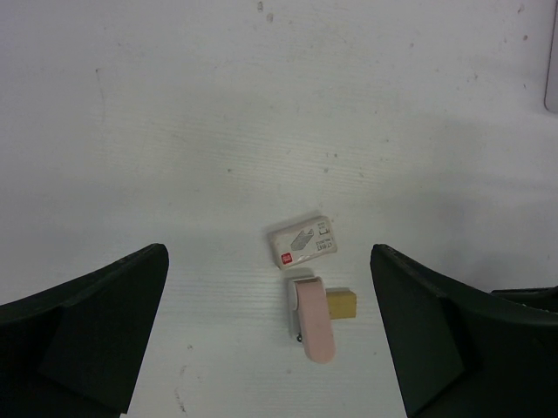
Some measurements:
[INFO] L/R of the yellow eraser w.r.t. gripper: right
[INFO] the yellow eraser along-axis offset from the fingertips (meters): 0.049
